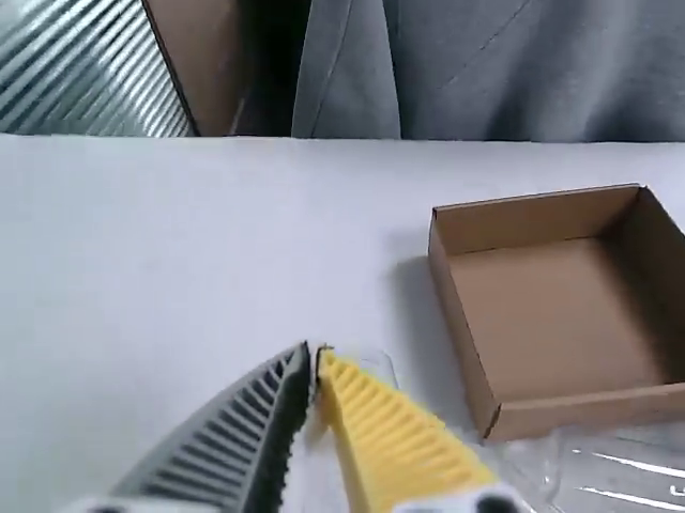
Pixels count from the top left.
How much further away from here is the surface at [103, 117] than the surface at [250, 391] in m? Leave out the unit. 0.68
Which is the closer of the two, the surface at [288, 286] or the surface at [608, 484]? surface at [608, 484]
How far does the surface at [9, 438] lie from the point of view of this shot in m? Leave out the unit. 0.30
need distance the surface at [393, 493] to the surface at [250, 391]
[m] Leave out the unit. 0.04
